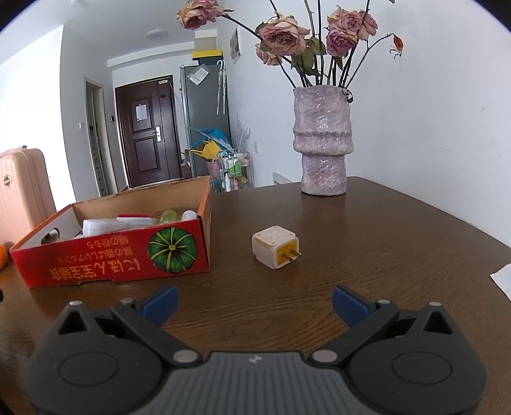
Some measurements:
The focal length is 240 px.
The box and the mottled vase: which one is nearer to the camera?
The box
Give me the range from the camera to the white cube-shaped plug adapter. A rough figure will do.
26 cm
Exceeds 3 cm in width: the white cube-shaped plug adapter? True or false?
True
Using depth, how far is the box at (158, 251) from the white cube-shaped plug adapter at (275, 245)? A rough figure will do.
13 cm
